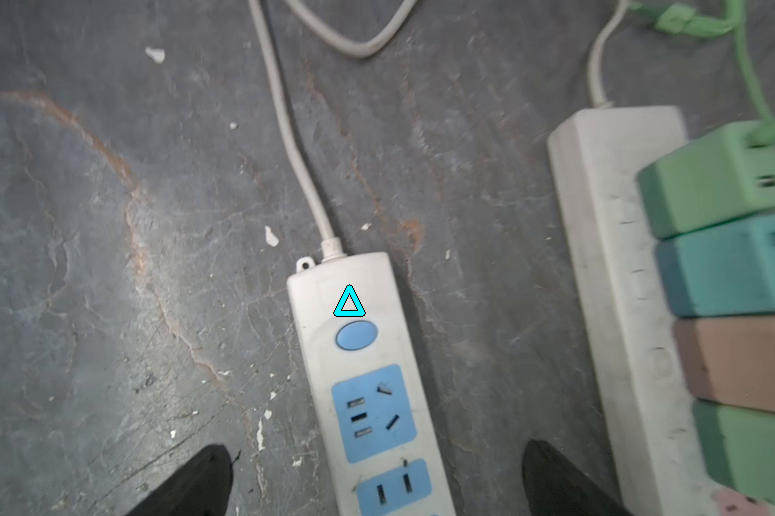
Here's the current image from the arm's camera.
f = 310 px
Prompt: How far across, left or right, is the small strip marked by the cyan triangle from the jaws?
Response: 0.011 m left.

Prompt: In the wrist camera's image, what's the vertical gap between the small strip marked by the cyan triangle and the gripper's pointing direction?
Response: 0.011 m up.

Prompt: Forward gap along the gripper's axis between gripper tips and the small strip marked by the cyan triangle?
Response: 0.068 m.

